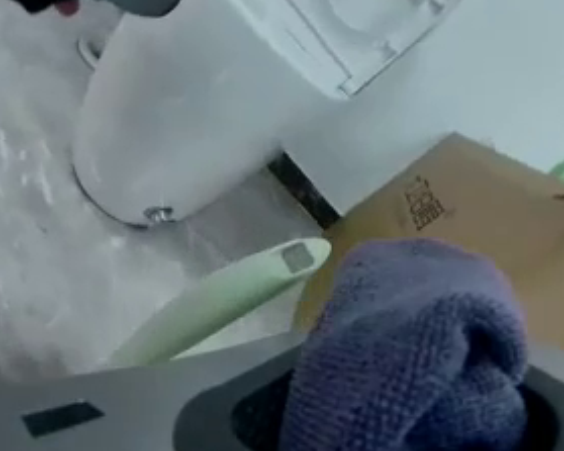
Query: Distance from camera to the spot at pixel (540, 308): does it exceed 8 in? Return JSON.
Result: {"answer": true}
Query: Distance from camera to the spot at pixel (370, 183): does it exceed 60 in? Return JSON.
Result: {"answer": false}
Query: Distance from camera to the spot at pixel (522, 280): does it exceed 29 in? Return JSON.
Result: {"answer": false}
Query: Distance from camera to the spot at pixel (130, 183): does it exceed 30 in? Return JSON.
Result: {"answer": false}
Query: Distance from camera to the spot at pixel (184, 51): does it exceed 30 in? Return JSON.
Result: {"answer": false}
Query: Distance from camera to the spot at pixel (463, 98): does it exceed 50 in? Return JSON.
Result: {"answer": false}
